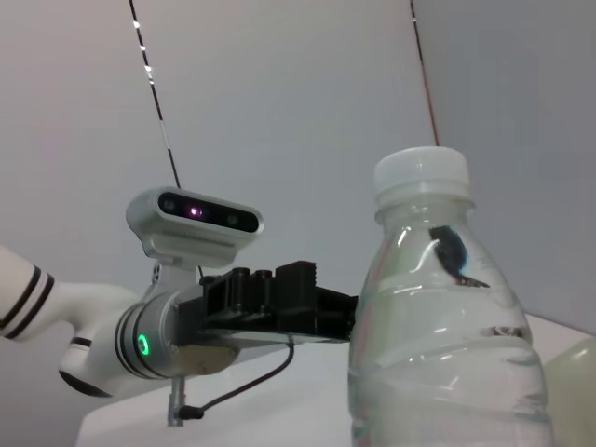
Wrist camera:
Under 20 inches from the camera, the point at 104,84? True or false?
False

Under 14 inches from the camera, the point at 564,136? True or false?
False

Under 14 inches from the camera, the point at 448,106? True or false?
False

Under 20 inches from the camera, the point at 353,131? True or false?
False

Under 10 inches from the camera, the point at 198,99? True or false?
False

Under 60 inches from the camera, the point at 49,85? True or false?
True

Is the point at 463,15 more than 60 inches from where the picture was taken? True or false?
False

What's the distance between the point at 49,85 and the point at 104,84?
2.7 inches

